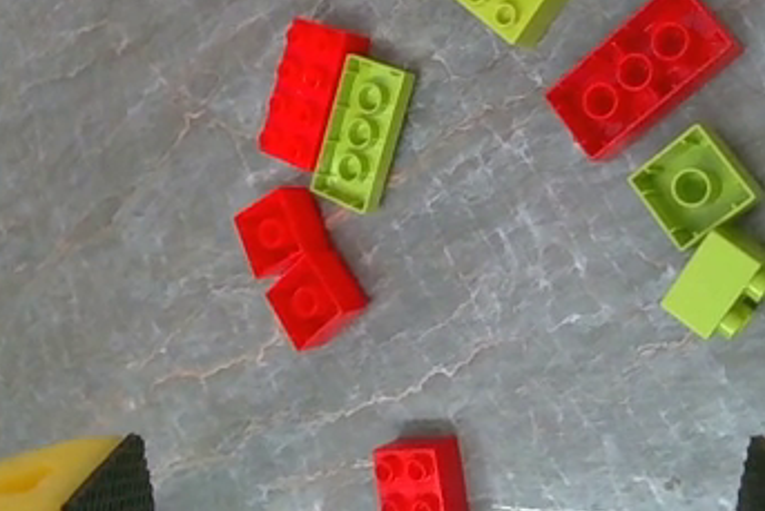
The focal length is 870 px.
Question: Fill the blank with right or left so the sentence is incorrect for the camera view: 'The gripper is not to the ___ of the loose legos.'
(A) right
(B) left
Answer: B

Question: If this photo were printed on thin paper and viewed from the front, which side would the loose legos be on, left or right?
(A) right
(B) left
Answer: A

